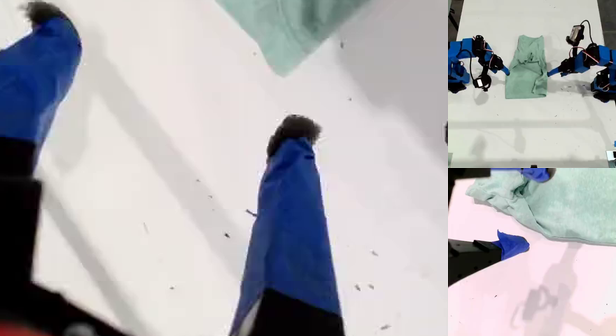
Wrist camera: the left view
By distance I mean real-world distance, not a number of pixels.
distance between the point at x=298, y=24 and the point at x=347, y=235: 11.5 centimetres
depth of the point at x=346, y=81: 26.6 centimetres
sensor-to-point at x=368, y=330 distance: 30.8 centimetres
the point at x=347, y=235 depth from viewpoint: 29.6 centimetres
